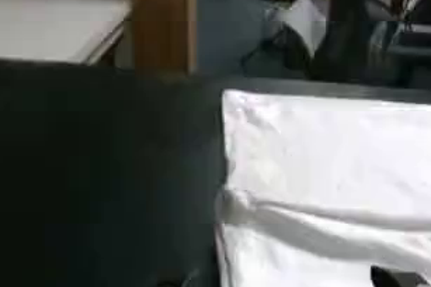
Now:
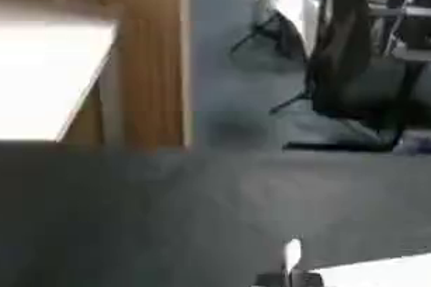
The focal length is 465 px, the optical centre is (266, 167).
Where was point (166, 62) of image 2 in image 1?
[175, 38]
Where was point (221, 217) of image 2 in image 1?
[212, 110]
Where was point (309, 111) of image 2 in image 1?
hidden
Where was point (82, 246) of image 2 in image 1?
[96, 119]
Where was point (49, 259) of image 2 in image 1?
[70, 124]
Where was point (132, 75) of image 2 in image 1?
[144, 53]
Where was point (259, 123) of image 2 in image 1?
hidden
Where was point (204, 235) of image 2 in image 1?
[197, 119]
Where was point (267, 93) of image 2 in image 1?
hidden
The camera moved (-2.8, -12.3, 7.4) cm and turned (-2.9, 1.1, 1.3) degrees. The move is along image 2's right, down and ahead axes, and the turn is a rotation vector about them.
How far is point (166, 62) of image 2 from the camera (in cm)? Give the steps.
Same point in image 1: (175, 38)
Lens distortion: small
With the camera's turn undone = (175, 38) rotated by (2.9, -1.1, -1.3) degrees = (161, 14)
Disparity in y = 14 - 62 = -48 px
Pixels from centre = 14 - 167 = -153 px
Depth = (focal length * move down - pixels from centre * move ahead) / disparity = (465 * (-12.3) - (-153) * 7.4) / (-48) = (-5719.5 - (-1132.2)) / (-48) = -4587.3 / (-48) = 95.6 cm
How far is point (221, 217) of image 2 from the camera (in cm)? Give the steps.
Same point in image 1: (212, 110)
Lens distortion: small
With the camera's turn undone = (212, 110) rotated by (2.9, -1.1, -1.3) degrees = (201, 87)
Disparity in y = 87 - 217 = -130 px
Pixels from centre = 87 - 167 = -80 px
Depth = (focal length * move down - pixels from centre * move ahead) / disparity = (465 * (-12.3) - (-80) * 7.4) / (-130) = (-5719.5 - (-592)) / (-130) = -5127.5 / (-130) = 39.4 cm
